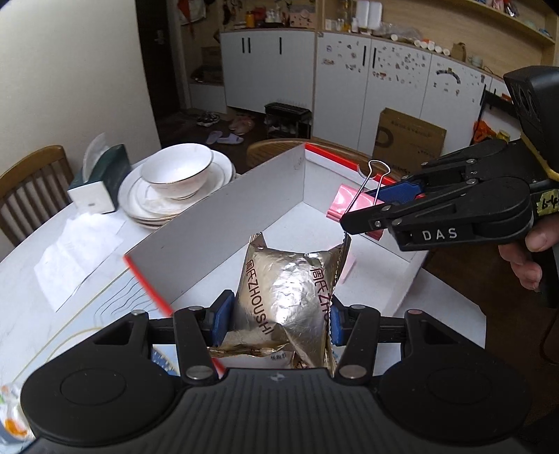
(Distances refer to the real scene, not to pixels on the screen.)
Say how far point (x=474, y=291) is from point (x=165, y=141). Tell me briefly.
The distance separating point (x=474, y=291) and point (x=165, y=141) is roughly 272.4 cm.
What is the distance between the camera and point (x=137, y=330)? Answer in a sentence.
From where the picture was taken, point (x=137, y=330) is about 7.8 cm away.
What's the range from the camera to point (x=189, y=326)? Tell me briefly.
Looking through the camera, point (x=189, y=326) is about 8.7 cm away.
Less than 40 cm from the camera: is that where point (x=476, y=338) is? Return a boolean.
true
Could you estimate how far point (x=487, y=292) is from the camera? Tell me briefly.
The depth at point (x=487, y=292) is 108.9 cm.
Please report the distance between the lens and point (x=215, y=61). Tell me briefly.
Point (x=215, y=61) has a depth from the camera of 213.8 cm.
